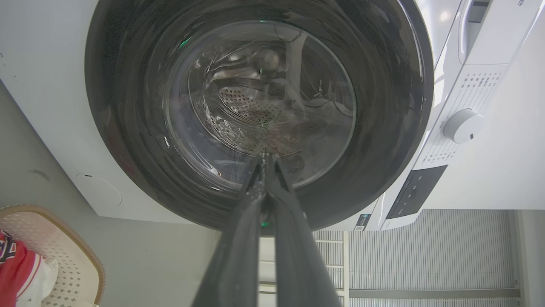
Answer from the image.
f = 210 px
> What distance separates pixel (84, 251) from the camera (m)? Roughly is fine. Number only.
0.38
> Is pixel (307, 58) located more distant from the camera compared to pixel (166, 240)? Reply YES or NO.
NO.
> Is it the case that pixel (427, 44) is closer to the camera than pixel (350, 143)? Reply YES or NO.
YES.
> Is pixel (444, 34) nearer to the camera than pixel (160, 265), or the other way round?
pixel (444, 34)
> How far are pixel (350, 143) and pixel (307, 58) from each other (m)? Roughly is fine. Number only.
0.15
